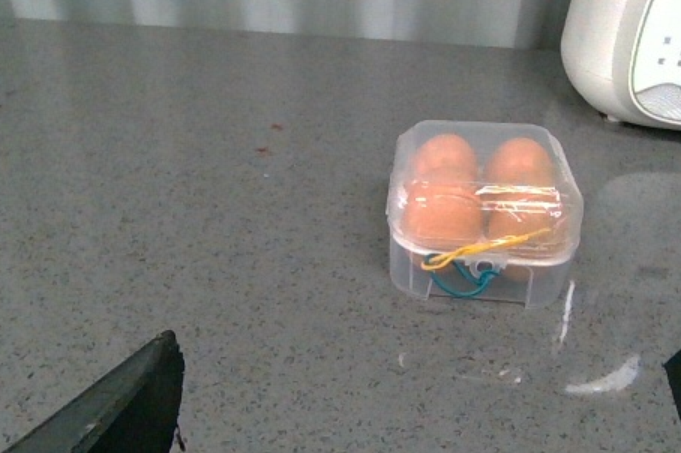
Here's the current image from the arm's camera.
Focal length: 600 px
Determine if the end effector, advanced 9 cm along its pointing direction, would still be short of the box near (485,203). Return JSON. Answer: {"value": true}
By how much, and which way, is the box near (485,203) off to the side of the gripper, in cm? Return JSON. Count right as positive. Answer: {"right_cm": 4.8}
